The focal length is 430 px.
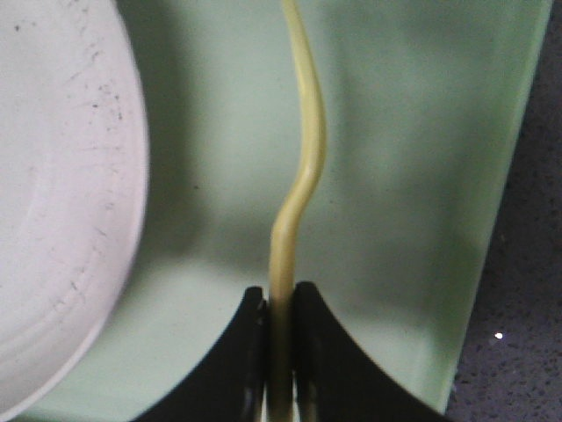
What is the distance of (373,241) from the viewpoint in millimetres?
153

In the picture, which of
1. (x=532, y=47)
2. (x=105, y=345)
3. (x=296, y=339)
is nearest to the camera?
(x=296, y=339)

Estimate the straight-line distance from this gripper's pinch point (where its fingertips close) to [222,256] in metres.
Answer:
0.046

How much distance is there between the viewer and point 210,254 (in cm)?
15.5

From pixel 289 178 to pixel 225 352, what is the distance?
0.079m

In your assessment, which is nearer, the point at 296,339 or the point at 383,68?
the point at 296,339

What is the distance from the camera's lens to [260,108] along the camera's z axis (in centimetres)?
14.6

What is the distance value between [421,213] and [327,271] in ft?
0.126

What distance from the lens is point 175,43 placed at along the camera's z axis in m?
0.143

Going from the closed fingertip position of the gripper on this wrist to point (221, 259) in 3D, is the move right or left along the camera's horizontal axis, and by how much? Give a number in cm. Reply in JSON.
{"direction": "left", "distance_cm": 2.3}

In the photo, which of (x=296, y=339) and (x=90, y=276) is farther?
(x=90, y=276)

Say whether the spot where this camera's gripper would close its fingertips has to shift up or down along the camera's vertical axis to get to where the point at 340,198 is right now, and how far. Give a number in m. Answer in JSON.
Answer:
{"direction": "up", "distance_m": 0.033}

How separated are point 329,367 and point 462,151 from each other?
99mm

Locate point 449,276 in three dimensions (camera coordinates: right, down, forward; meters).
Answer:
(0.059, 0.026, 0.151)

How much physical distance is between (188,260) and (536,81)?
13.3cm

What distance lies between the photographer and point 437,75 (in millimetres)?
143

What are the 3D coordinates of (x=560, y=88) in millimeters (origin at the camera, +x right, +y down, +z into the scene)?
(94, -37, 144)

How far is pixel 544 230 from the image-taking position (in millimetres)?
152

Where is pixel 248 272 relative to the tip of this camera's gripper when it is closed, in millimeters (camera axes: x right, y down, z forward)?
(-14, -6, 39)

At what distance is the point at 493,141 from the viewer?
14.1cm

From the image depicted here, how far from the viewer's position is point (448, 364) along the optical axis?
0.487ft

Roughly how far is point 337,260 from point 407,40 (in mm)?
77

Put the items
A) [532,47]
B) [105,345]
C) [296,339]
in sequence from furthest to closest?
1. [105,345]
2. [532,47]
3. [296,339]

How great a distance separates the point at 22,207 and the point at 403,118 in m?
0.133

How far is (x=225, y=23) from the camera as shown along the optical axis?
0.463 ft

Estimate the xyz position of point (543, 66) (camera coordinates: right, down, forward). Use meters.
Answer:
(0.087, -0.044, 0.143)
